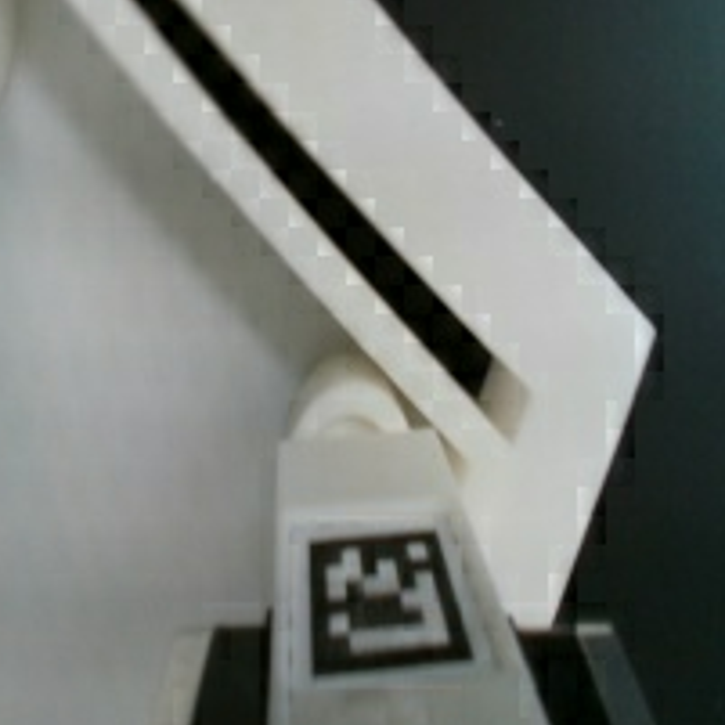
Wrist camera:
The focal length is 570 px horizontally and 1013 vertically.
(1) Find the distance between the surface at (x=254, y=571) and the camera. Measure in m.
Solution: Depth: 0.147 meters.
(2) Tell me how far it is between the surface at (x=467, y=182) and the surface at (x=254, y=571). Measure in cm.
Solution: The distance is about 7.7 centimeters.
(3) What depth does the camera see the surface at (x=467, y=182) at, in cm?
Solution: Close to 11.6 centimeters.
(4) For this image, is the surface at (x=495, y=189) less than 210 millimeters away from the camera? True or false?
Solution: True.
